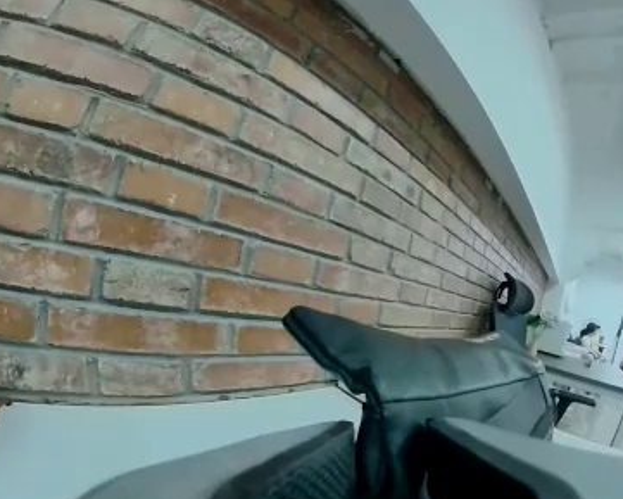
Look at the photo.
How far into the scene is the bag at [428, 370], counting from the camera?
=> About 4.0 in.
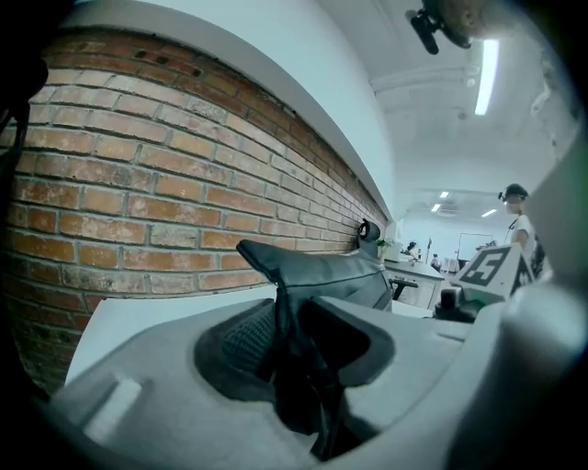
How far into the scene is the bag at [322, 271], counting from the camera?
=> About 5.0 in.
